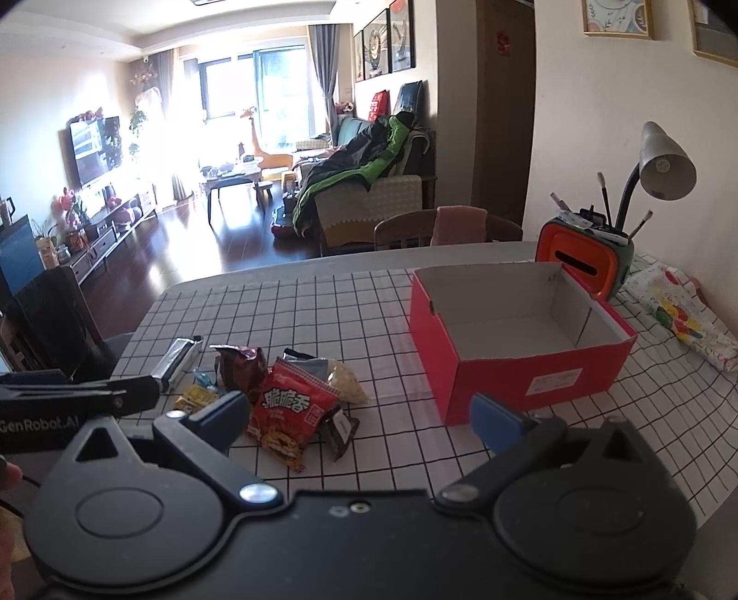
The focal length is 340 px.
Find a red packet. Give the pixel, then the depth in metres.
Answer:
[291,414], 0.365 metres

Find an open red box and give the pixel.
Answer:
[517,342]

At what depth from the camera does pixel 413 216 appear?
0.95m

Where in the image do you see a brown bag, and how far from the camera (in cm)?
(239, 369), 39.3 cm

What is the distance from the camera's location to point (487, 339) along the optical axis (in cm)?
52.8

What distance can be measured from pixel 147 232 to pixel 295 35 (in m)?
3.25

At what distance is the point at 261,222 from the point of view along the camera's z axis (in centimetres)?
332.8

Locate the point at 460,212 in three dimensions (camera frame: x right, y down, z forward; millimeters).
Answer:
(284, -300, 940)

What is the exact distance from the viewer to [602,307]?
1.382ft

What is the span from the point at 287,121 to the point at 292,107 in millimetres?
218

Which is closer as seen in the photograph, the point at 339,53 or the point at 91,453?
the point at 91,453

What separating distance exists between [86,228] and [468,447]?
3350 millimetres

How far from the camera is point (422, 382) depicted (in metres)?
0.46

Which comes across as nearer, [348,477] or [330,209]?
[348,477]

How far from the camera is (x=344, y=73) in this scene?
3.86m

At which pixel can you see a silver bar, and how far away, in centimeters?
(177, 359), 48.2 centimeters

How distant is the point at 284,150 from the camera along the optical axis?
433.9cm

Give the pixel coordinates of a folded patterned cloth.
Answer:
(687, 319)

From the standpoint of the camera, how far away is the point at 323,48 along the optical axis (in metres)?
3.56

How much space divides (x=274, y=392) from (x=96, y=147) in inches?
155.90

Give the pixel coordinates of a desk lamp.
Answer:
[664, 162]

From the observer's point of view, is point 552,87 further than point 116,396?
Yes

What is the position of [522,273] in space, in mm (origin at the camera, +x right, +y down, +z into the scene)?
(267, -69, 528)
